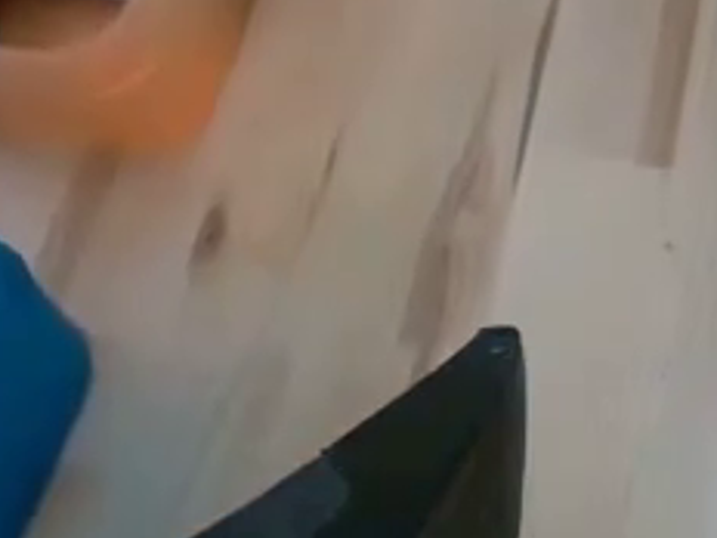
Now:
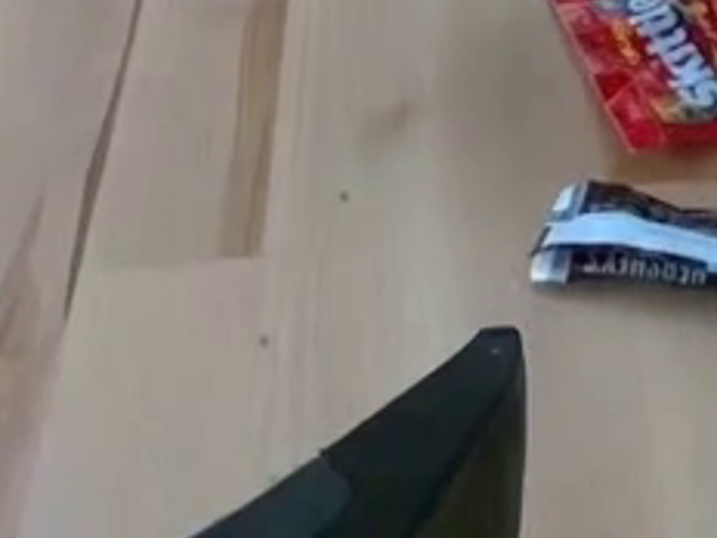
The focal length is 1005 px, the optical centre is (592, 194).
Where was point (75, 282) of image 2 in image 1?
[524, 156]
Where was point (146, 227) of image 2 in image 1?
[582, 119]
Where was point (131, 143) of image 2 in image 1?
[572, 34]
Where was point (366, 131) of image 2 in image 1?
out of view
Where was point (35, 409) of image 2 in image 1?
[492, 260]
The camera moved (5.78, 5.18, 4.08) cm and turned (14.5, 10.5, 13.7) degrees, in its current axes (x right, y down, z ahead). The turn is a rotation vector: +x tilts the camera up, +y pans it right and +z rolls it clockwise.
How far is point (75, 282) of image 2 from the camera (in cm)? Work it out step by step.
Match in image 1: (524, 156)
Lens distortion: small
Corrected for the turn = (524, 156) rotated by (-14.5, -10.5, -13.7) degrees = (355, 456)
Shift in x = 355 - 75 = 280 px
Pixels from centre = 355 - 592 = -237 px
Depth = (focal length · move right - pixels from centre · move ahead) / shift = (1005 · 5.78 - (-237) · 4.08) / 280 = (5808.9 - (-966.96)) / 280 = 6775.86 / 280 = 24.2 cm
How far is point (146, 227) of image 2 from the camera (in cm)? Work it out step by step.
Match in image 1: (582, 119)
Lens distortion: small
Corrected for the turn = (582, 119) rotated by (-14.5, -10.5, -13.7) degrees = (408, 402)
Shift in x = 408 - 146 = 262 px
Pixels from centre = 408 - 592 = -184 px
Depth = (focal length · move right - pixels from centre · move ahead) / shift = (1005 · 5.78 - (-184) · 4.08) / 262 = (5808.9 - (-750.72)) / 262 = 6559.62 / 262 = 25.0 cm
